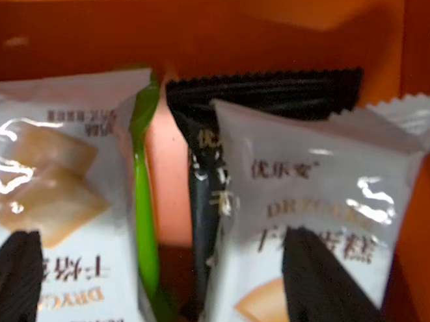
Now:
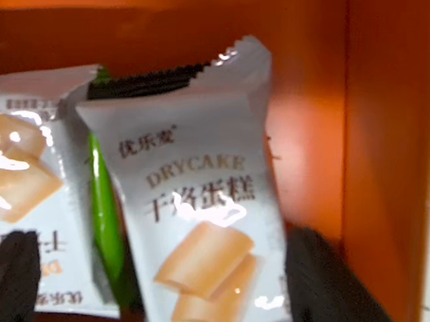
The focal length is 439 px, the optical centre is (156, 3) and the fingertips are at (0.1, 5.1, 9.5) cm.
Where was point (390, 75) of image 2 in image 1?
out of view
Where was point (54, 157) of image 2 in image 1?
[101, 176]
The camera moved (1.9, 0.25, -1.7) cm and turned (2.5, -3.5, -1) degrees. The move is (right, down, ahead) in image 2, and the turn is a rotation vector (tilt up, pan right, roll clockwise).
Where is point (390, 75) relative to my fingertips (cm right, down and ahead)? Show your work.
Match in image 1: out of view, so can't triangulate
Depth ~ 10.6 cm
Right of the camera = (x - centre x) * depth / focal length = (390 - 156) * 10.6 / 439 = 5.7 cm
Down from the camera = (y - centre y) * depth / focal length = (75 - 3) * 10.6 / 439 = 1.7 cm
From the fingertips = (right, down, depth) - fingertips = (5.7, 1.7, 10.6) - (0.1, 5.1, 9.5) = (5.6, -3.4, 1.1) cm
Would the fingertips close on that exact spot? no
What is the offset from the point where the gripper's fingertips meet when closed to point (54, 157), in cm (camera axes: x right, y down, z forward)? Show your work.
Match in image 1: (101, 176)
Lens distortion: small
Corrected for the turn = (101, 176) rotated by (-2.5, 3.5, 1) degrees = (124, 197)
Parallax in x = 124 - 54 = 70 px
Pixels from centre = 124 - 156 = -32 px
Depth = (focal length * move right - pixels from centre * move ahead) / parallax = (439 * 1.9 - (-32) * (-1.7)) / 70 = (834.1 - 54.4) / 70 = 779.7 / 70 = 11.1 cm
Right of the camera ~ -2.6 cm
Down from the camera ~ 3.7 cm
From the fingertips = (right, down, depth) - fingertips = (-2.6, 3.7, 11.1) - (0.1, 5.1, 9.5) = (-2.7, -1.4, 1.6) cm
Would the fingertips close on that exact spot? no
